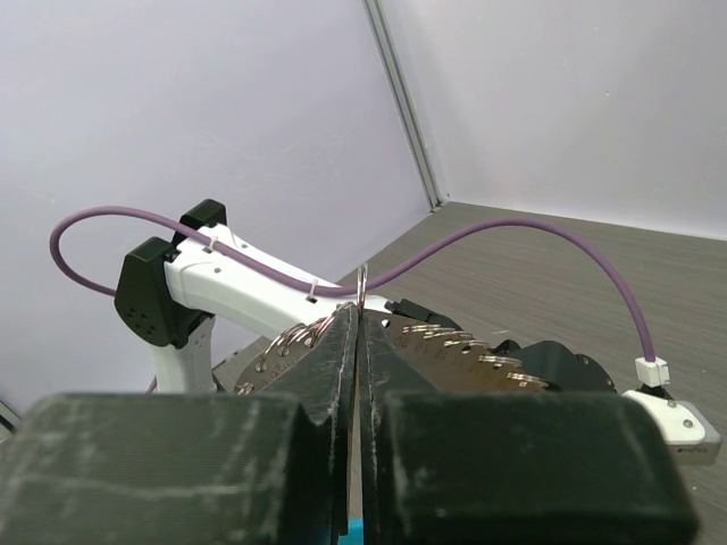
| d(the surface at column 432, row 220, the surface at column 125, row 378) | 75.1 centimeters |
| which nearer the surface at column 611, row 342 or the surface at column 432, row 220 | The surface at column 611, row 342 |
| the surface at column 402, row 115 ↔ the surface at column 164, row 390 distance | 85.0 centimeters |
